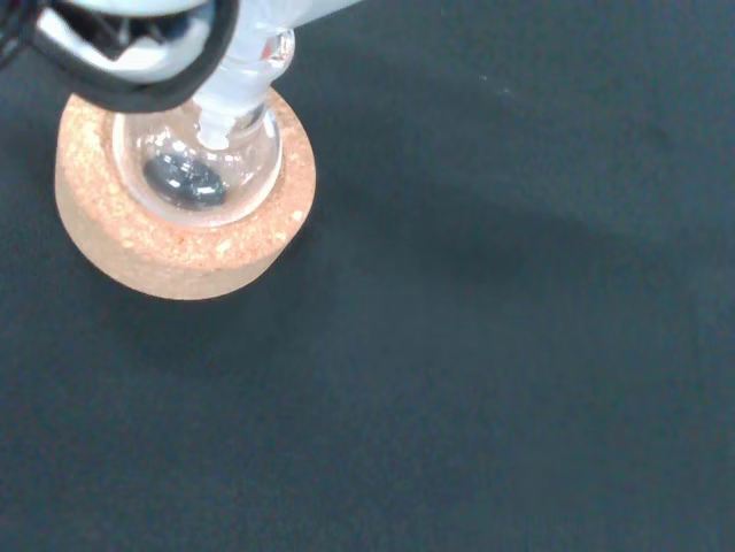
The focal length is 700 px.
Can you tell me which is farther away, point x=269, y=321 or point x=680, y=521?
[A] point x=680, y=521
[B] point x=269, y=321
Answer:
[A] point x=680, y=521
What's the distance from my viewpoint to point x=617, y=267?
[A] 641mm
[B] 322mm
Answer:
[B] 322mm
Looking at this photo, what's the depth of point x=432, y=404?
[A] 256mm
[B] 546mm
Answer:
[A] 256mm
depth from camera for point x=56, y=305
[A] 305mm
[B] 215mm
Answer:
[B] 215mm
